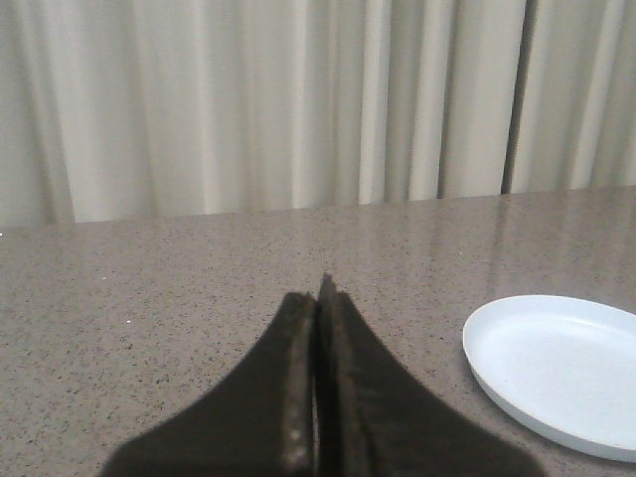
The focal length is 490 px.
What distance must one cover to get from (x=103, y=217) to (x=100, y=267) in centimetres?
15.7

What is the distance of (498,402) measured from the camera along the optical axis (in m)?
0.35

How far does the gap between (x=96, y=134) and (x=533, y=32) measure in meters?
0.64

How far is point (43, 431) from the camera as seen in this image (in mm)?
335

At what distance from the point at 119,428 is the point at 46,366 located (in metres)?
0.11

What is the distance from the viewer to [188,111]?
68.3cm

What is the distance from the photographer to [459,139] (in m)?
0.79

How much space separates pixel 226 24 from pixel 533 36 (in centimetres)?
45.0

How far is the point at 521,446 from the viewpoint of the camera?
1.054ft

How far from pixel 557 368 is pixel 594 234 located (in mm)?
330

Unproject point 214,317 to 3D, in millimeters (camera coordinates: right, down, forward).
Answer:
(-100, 97, 467)

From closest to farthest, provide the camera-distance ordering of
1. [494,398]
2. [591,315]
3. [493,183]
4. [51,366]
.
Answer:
[494,398] → [51,366] → [591,315] → [493,183]

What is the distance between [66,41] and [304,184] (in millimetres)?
363

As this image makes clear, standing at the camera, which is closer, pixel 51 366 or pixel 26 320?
pixel 51 366

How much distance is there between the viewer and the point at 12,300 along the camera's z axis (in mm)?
499

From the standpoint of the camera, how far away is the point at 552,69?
767 mm

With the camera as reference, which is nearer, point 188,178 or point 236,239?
point 236,239

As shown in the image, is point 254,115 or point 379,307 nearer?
point 379,307

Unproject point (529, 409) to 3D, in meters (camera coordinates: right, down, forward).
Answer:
(0.149, 0.137, 0.348)

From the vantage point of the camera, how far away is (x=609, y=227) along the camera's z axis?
67.4 centimetres

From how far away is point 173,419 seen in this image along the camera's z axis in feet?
0.21

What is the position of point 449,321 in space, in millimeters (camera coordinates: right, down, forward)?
(122, 98, 458)

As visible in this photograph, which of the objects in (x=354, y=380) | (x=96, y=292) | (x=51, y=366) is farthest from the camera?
(x=96, y=292)
